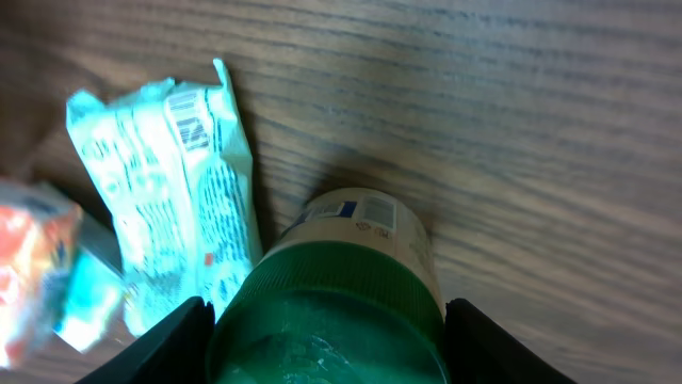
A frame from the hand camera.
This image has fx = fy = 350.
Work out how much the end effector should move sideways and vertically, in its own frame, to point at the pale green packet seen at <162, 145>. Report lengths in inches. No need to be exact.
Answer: The gripper should go 3 in left and 1 in up.
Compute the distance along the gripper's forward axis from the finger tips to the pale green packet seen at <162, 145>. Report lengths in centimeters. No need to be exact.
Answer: Close to 7 cm.
